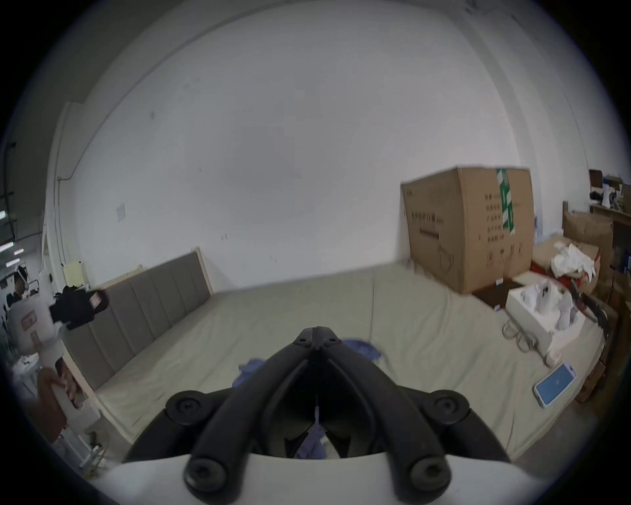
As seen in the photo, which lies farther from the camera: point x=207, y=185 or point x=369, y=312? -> point x=207, y=185
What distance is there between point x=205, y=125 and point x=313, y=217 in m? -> 1.133
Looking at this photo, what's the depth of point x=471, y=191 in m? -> 0.500
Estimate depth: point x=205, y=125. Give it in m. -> 1.058
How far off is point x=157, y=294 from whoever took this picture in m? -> 0.800
